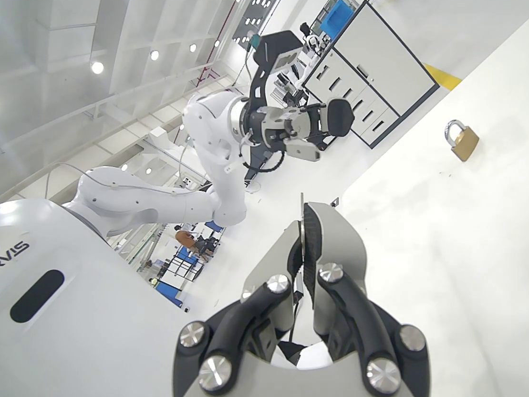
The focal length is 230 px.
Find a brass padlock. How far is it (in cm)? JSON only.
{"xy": [466, 141], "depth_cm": 34.5}
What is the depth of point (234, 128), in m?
0.361
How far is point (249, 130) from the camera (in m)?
0.354
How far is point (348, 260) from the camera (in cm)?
9.3
